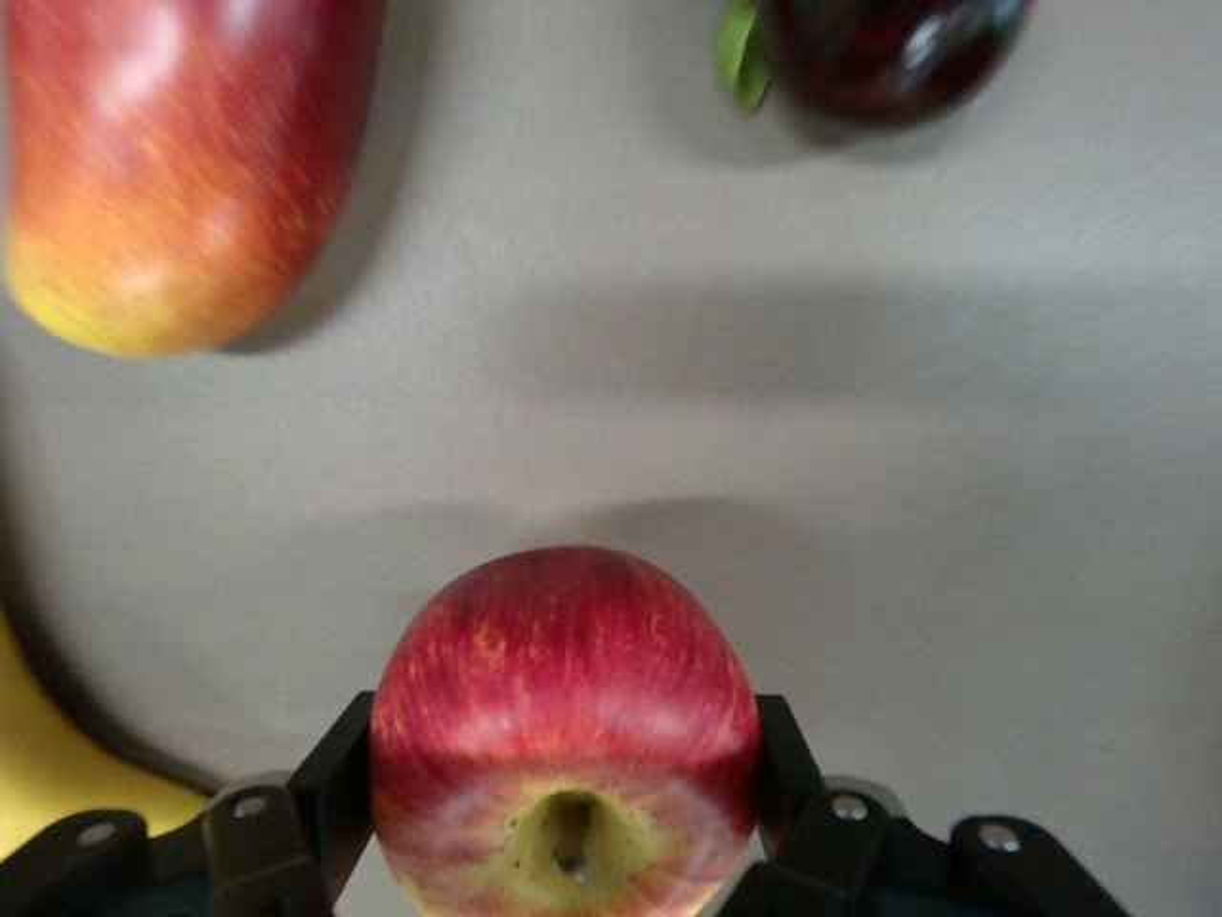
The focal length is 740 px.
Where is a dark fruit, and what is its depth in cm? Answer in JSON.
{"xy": [875, 62], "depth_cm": 14.2}
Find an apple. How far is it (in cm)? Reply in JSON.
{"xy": [566, 717], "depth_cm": 12.6}
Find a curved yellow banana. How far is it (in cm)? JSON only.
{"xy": [58, 774], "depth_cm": 19.8}
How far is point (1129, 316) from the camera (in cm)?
19.7
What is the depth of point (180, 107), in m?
0.135
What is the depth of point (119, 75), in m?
0.132
